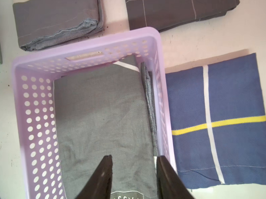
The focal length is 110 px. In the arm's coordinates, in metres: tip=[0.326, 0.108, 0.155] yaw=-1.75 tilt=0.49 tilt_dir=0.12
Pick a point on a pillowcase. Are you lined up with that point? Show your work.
Pillowcase: pixel (99, 111)
Spot straight below the gripper: (148, 128)
Error right in the picture ≈ -0.096 m
Error up in the picture ≈ 0.026 m
Picture right, in the arm's axes = (cos(yaw), sin(yaw)) = (cos(-1.75), sin(-1.75)) = (-0.178, -0.984)
Picture up, in the arm's axes = (-sin(yaw), cos(yaw)) = (0.984, -0.178)
Move = error right * picture right + error up * picture up = -0.096 * (-0.178, -0.984) + 0.026 * (0.984, -0.178) = (0.043, 0.090) m
New position = tip + move = (0.326, 0.108) + (0.043, 0.090) = (0.369, 0.198) m
Distance to move = sqrt(0.043^2 + 0.090^2) = 0.100 m
Lined up (within 0.02 m)? 0.100 >= 0.02, so no
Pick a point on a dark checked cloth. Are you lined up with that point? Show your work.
Dark checked cloth: pixel (172, 10)
Spot straight below the gripper: (148, 128)
Error right in the picture ≈ 0.044 m
Error up in the picture ≈ 0.209 m
Picture right, in the arm's axes = (cos(yaw), sin(yaw)) = (cos(-1.75), sin(-1.75)) = (-0.178, -0.984)
Picture up, in the arm's axes = (-sin(yaw), cos(yaw)) = (0.984, -0.178)
Move = error right * picture right + error up * picture up = 0.044 * (-0.178, -0.984) + 0.209 * (0.984, -0.178) = (0.198, -0.080) m
New position = tip + move = (0.326, 0.108) + (0.198, -0.080) = (0.524, 0.028) m
Distance to move = sqrt(0.198^2 + (-0.080)^2) = 0.214 m
Lined up (within 0.02 m)? 0.214 >= 0.02, so no
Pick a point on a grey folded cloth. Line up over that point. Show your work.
Grey folded cloth: pixel (57, 21)
Spot straight below the gripper: (148, 128)
Error right in the picture ≈ -0.199 m
Error up in the picture ≈ 0.208 m
Picture right, in the arm's axes = (cos(yaw), sin(yaw)) = (cos(-1.75), sin(-1.75)) = (-0.178, -0.984)
Picture up, in the arm's axes = (-sin(yaw), cos(yaw)) = (0.984, -0.178)
Move = error right * picture right + error up * picture up = -0.199 * (-0.178, -0.984) + 0.208 * (0.984, -0.178) = (0.240, 0.159) m
New position = tip + move = (0.326, 0.108) + (0.240, 0.159) = (0.566, 0.267) m
Distance to move = sqrt(0.240^2 + 0.159^2) = 0.288 m
Lined up before moving (within 0.02 m)? 0.288 >= 0.02, so no
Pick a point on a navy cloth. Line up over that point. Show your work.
Navy cloth: pixel (233, 95)
Spot straight below the gripper: (148, 128)
Error right in the picture ≈ 0.150 m
Error up in the picture ≈ 0.058 m
Picture right, in the arm's axes = (cos(yaw), sin(yaw)) = (cos(-1.75), sin(-1.75)) = (-0.178, -0.984)
Picture up, in the arm's axes = (-sin(yaw), cos(yaw)) = (0.984, -0.178)
Move = error right * picture right + error up * picture up = 0.150 * (-0.178, -0.984) + 0.058 * (0.984, -0.178) = (0.030, -0.158) m
New position = tip + move = (0.326, 0.108) + (0.030, -0.158) = (0.356, -0.050) m
Distance to move = sqrt(0.030^2 + (-0.158)^2) = 0.161 m
Lined up before moving (within 0.02 m)? 0.161 >= 0.02, so no
